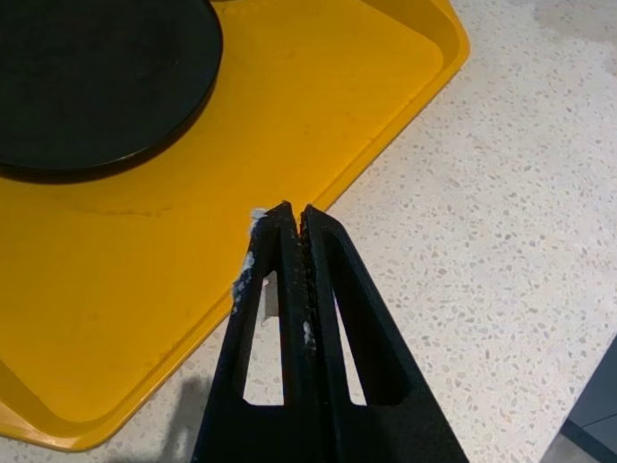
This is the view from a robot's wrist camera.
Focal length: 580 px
How much more distant from the viewpoint is the surface at <423, 35> than the yellow tray @ <99, 343>? Round it.
=> 0.14 m
Range to the surface at <504, 170>? Round it.
=> 0.39 m
Which of the two, the surface at <99, 378> or the surface at <219, 68>, is further from the camera?
=> the surface at <219, 68>
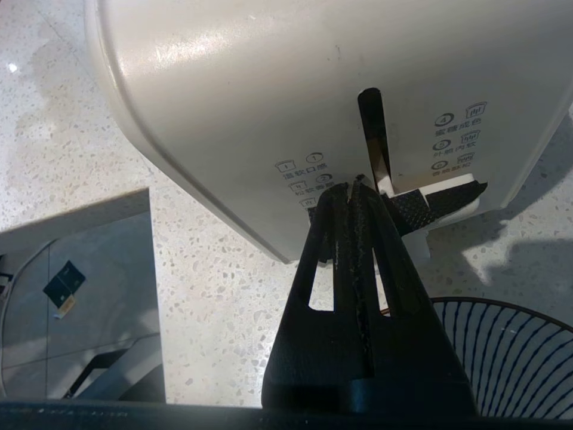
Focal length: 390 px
How much more distant from the viewpoint is the surface at <85, 264> than the lever @ <443, 201>? Round it.
=> 1.20 m
Range to the surface at <212, 297>? Round it.
=> 0.24 m
Which of the two, the surface at <431, 73> or the surface at <566, 233>, is further from the camera?
=> the surface at <566, 233>
